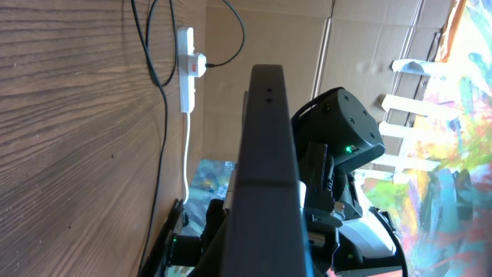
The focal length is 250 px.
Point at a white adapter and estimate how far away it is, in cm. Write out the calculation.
Position in the image: (192, 61)
Opposite edges: (190, 27), (194, 107)
Size in pixels = √((194 − 190)² + (107 − 27)²) = 80 px
Real size ≈ 19.5 cm
Distance = focal length × real size / size in pixels = 250 × 19.5 / 80 = 60.9 cm
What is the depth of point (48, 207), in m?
0.218
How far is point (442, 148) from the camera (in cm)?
105.7
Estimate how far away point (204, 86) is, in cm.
96.0
